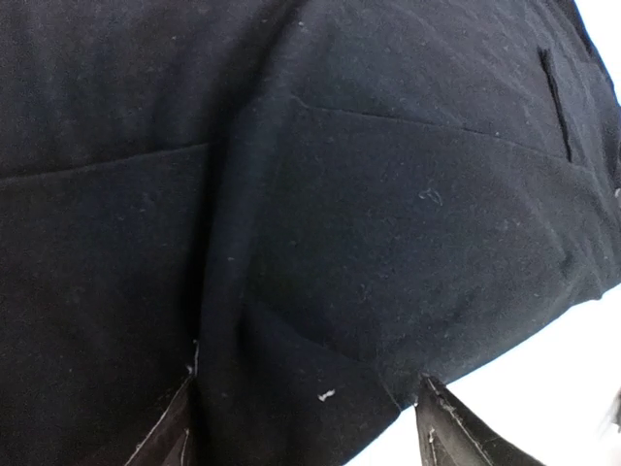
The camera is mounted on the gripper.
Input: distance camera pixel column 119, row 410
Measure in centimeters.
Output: 7.9 cm
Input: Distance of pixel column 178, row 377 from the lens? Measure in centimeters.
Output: 8.8 cm
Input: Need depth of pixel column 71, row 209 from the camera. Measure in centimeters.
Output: 8.2 cm
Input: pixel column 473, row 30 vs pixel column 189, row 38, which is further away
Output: Pixel column 473, row 30
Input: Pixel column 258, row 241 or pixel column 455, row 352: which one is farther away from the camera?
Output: Pixel column 455, row 352
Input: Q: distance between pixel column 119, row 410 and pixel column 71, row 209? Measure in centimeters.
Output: 6.2 cm
